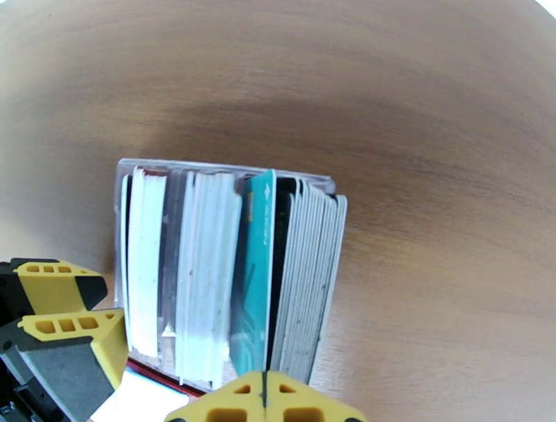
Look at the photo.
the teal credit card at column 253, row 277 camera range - 96 millimeters
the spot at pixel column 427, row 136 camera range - 149 millimeters
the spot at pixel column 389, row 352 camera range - 170 millimeters
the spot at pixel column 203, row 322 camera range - 109 millimeters
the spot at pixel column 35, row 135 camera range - 176 millimeters
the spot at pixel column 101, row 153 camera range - 172 millimeters
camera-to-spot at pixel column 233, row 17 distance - 150 millimeters
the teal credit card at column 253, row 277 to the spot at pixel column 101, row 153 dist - 152 millimeters
